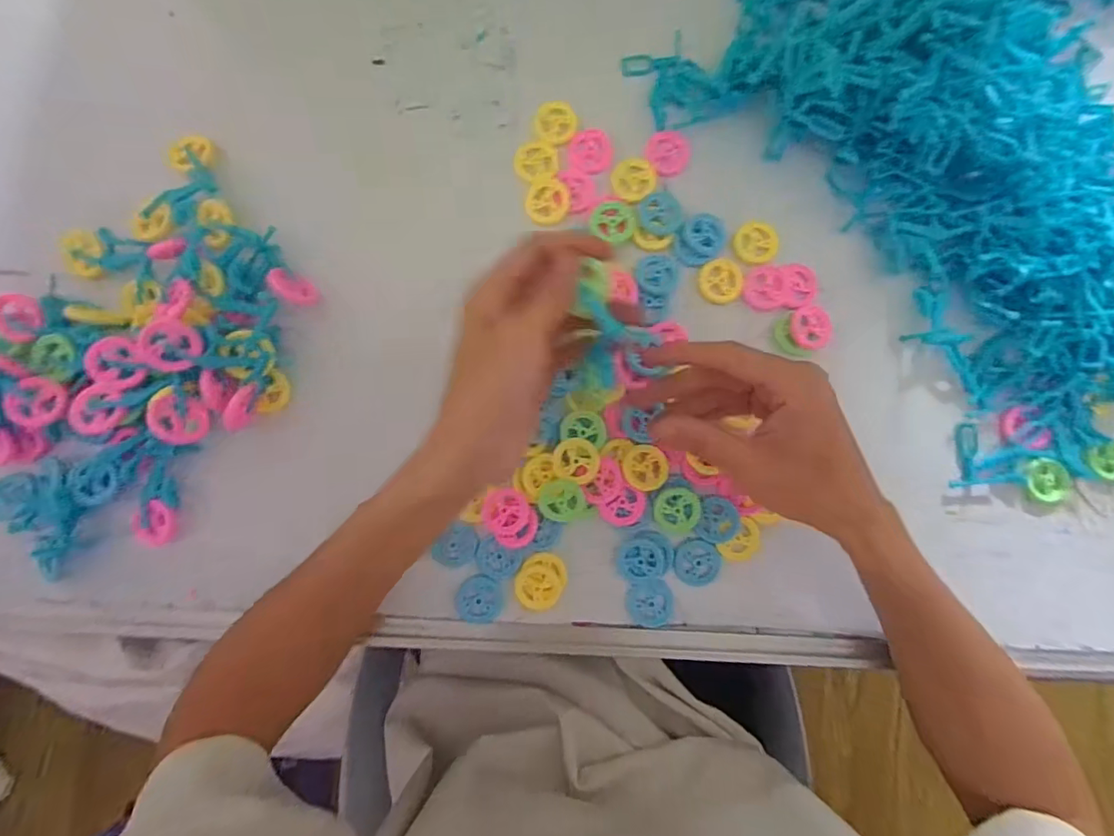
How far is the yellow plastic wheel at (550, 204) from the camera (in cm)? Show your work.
Edge pixels: (547, 177), (547, 226)
Actual span: about 3.3 cm
Span in pixels = 226 - 177 = 49 px
Focal length: about 520 px
Distance from the camera = focal length * actual span / span in pixels = 520 * 3.3 / 49 = 35.0 cm
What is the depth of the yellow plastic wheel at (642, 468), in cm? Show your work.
Edge pixels: (645, 444), (645, 492)
Actual span: about 3.1 cm
Span in pixels = 492 - 444 = 48 px
Distance from the camera = focal length * actual span / span in pixels = 520 * 3.1 / 48 = 33.6 cm
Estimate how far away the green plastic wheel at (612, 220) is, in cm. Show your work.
Edge pixels: (588, 224), (636, 224)
Actual span: about 3.2 cm
Span in pixels = 636 - 588 = 48 px
Distance from the camera = focal length * actual span / span in pixels = 520 * 3.2 / 48 = 34.7 cm
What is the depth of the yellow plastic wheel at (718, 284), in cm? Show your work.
Edge pixels: (697, 280), (744, 280)
Actual span: about 3.2 cm
Span in pixels = 744 - 697 = 47 px
Distance from the camera = focal length * actual span / span in pixels = 520 * 3.2 / 47 = 35.4 cm
